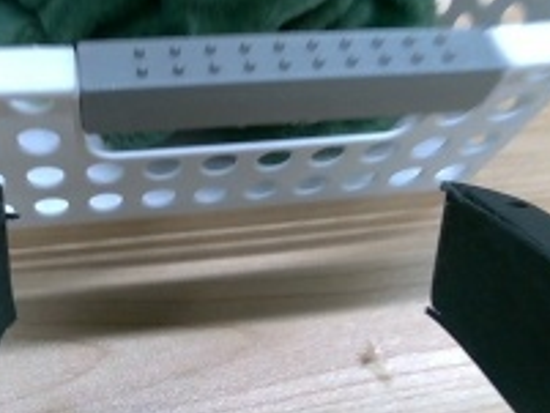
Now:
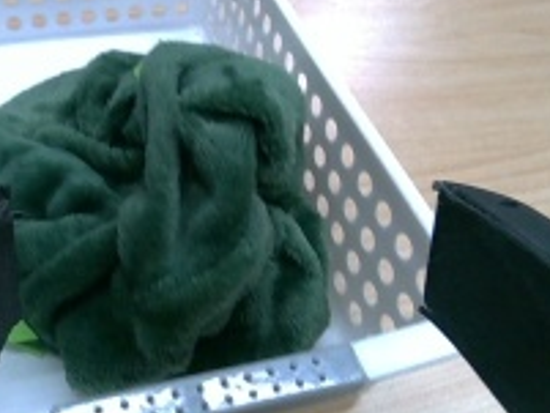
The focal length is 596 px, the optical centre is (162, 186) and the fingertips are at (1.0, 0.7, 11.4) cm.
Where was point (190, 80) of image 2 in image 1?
out of view
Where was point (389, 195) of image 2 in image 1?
out of view
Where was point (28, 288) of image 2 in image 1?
[59, 5]
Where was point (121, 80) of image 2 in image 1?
out of view
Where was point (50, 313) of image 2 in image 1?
[86, 31]
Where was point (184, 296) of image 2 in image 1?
out of view
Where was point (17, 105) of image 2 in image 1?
out of view
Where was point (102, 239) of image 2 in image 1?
out of view
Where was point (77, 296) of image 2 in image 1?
[120, 15]
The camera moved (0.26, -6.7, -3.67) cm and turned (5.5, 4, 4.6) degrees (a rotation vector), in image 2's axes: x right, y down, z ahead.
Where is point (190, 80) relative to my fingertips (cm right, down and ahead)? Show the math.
Same point in image 1: out of view, so can't triangulate
Depth by eye ≈ 20.3 cm
Right of the camera = (x − centre x) × depth ÷ focal length = (190 − 162) × 20.3 ÷ 596 = 1.0 cm
Down from the camera = (y − centre y) × depth ÷ focal length = (80 − 186) × 20.3 ÷ 596 = -3.6 cm
From the fingertips = (right, down, depth) − fingertips = (1.0, -3.6, 20.3) − (1.0, 0.7, 11.4) = (0.0, -4.3, 8.9) cm
Would the fingertips close on that exact spot? no
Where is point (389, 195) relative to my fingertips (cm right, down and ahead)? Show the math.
Same point in image 1: out of view, so can't triangulate
Depth by eye ≈ 20.3 cm
Right of the camera = (x − centre x) × depth ÷ focal length = (389 − 162) × 20.3 ÷ 596 = 7.7 cm
Down from the camera = (y − centre y) × depth ÷ focal length = (195 − 186) × 20.3 ÷ 596 = 0.3 cm
From the fingertips = (right, down, depth) − fingertips = (7.7, 0.3, 20.3) − (1.0, 0.7, 11.4) = (6.7, -0.4, 8.9) cm
Would the fingertips close on that exact spot? no
